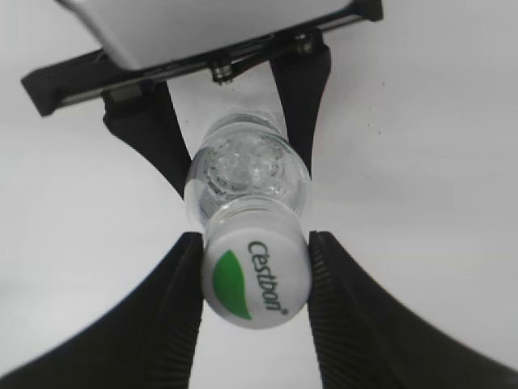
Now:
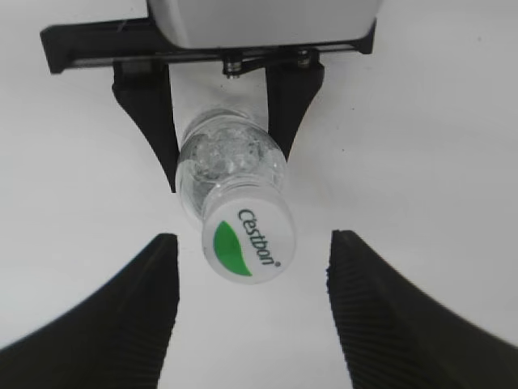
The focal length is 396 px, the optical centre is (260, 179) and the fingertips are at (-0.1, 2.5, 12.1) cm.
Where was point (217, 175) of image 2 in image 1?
[228, 193]
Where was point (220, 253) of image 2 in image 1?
[219, 289]
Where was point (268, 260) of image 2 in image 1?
[274, 305]
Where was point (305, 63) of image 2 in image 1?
[307, 49]
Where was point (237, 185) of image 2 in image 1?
[244, 210]
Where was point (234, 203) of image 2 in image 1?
[238, 234]
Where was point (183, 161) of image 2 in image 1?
[188, 182]
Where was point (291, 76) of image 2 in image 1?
[294, 68]
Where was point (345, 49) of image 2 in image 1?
[350, 21]
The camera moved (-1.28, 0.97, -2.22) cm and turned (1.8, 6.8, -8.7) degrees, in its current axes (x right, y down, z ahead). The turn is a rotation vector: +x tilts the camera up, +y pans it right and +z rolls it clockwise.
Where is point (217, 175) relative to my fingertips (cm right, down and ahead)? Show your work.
Same point in image 1: (228, 193)
Lens distortion: small
Without the rotation = (228, 193) rotated by (-1.8, -6.8, 8.7) degrees = (177, 197)
Disparity in x = 177 − 217 = -40 px
Pixels from centre = 177 − 260 = -83 px
Depth = (focal length × move right − pixels from centre × move ahead) ÷ disparity = (396 × (-1.28) − (-83) × (-2.22)) ÷ (-40) = (-506.88 − 184.26) ÷ (-40) = -691.14 ÷ (-40) = 17.3 cm
Right of the camera = (x − centre x) × depth ÷ focal length = (217 − 260) × 17.3 ÷ 396 = -1.9 cm
Down from the camera = (y − centre y) × depth ÷ focal length = (175 − 179) × 17.3 ÷ 396 = -0.2 cm
Offset = (right, down, depth) − fingertips = (-1.9, -0.2, 17.3) − (-0.1, 2.5, 12.1) = (-1.8, -2.7, 5.2) cm
Would closing now pinch that exact spot? no
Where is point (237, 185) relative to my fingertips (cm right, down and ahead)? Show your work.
Same point in image 1: (244, 210)
Lens distortion: small
Without the rotation = (244, 210) rotated by (-1.8, -6.8, 8.7) degrees = (191, 217)
Disparity in x = 191 − 237 = -46 px
Pixels from centre = 191 − 260 = -69 px
Depth = (focal length × move right − pixels from centre × move ahead) ÷ disparity = (396 × (-1.28) − (-69) × (-2.22)) ÷ (-46) = (-506.88 − 153.18) ÷ (-46) = -660.06 ÷ (-46) = 14.3 cm
Right of the camera = (x − centre x) × depth ÷ focal length = (237 − 260) × 14.3 ÷ 396 = -0.8 cm
Down from the camera = (y − centre y) × depth ÷ focal length = (185 − 179) × 14.3 ÷ 396 = 0.2 cm
Offset = (right, down, depth) − fingertips = (-0.8, 0.2, 14.3) − (-0.1, 2.5, 12.1) = (-0.7, -2.3, 2.2) cm
Would closing now pinch that exact spot? no
